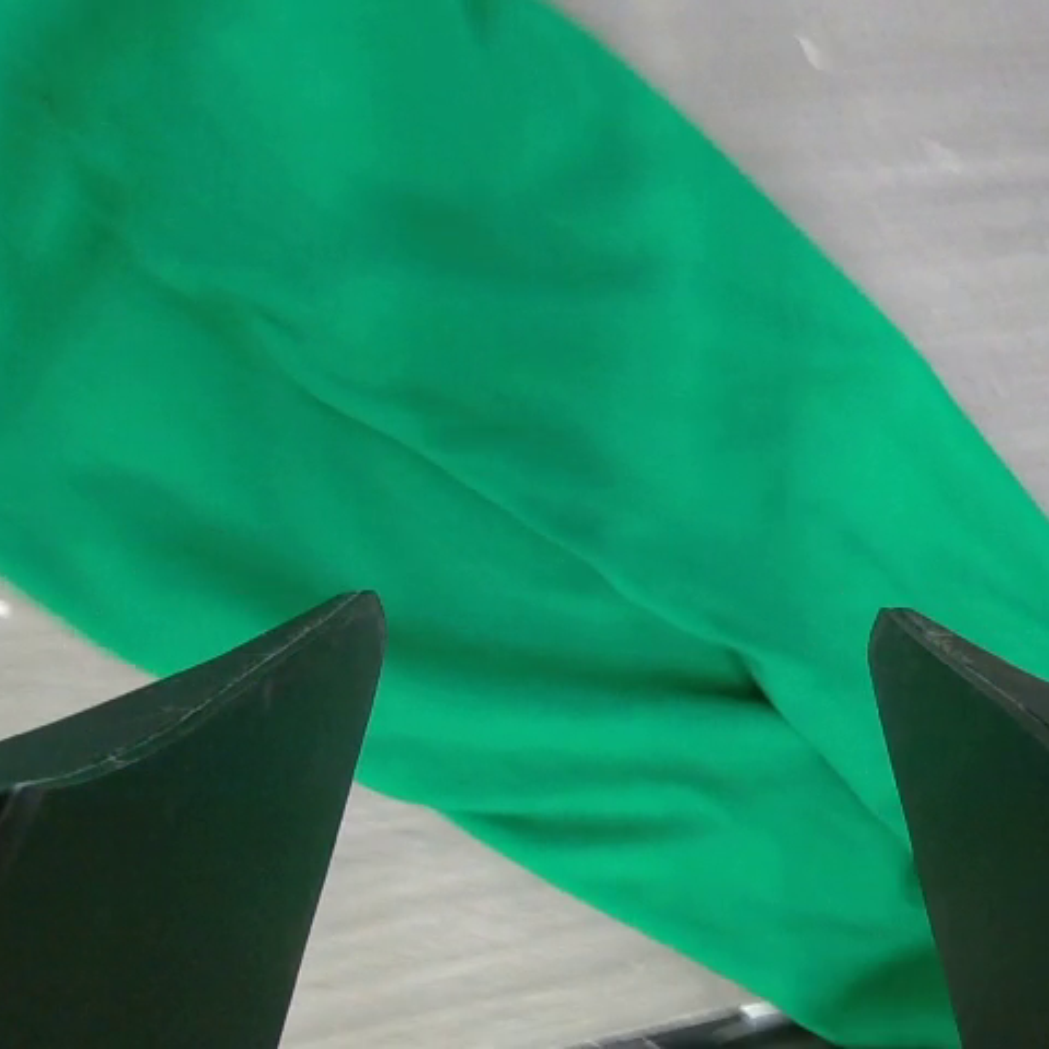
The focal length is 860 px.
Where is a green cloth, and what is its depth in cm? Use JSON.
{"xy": [331, 296], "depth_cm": 21.9}
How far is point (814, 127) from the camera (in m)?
0.239
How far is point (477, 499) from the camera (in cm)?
23.7
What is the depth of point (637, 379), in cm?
24.4
